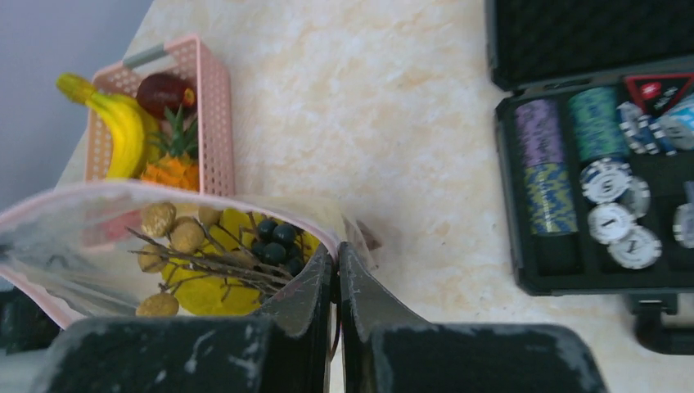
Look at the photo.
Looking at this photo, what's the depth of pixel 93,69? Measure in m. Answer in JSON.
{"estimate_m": 0.694}
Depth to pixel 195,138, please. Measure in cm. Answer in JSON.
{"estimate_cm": 53.3}
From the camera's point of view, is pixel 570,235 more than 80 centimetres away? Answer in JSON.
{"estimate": false}
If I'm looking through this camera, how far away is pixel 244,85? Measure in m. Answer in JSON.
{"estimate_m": 0.567}
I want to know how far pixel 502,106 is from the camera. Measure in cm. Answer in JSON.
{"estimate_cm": 38.4}
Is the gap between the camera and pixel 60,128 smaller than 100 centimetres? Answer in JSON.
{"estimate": true}
